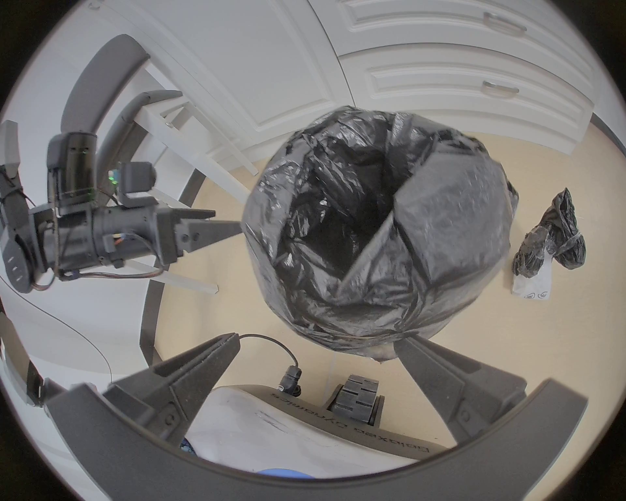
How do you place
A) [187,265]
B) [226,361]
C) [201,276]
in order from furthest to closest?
[187,265]
[201,276]
[226,361]

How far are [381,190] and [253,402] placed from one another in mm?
292

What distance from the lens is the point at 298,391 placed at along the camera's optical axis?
9.61 inches

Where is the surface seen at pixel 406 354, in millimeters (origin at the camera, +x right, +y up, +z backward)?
(52, -57, -78)

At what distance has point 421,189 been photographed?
0.090m

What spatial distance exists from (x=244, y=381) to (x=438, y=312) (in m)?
0.508

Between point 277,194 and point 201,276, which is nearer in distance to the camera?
point 277,194

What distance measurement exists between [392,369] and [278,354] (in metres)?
0.257

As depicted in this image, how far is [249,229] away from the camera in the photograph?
132mm

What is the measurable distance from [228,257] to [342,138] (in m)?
0.531

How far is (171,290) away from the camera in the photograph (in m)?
0.698

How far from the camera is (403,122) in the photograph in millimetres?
141

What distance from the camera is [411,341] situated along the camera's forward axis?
76 millimetres

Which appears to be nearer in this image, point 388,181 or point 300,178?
point 300,178

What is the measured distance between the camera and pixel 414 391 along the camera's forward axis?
0.226 meters

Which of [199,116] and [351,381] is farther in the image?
[199,116]

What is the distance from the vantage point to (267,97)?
0.384m

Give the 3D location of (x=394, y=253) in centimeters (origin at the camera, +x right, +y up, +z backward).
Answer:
(4.8, -0.2, -9.3)

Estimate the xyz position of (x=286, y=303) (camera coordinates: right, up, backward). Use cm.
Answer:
(-1.7, -3.4, -10.7)

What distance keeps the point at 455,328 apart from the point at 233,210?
78.0 cm

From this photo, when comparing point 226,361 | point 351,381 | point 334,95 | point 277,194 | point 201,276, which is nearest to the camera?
point 226,361

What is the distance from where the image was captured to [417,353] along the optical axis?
0.067 meters

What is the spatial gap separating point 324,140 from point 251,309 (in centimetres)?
43.5
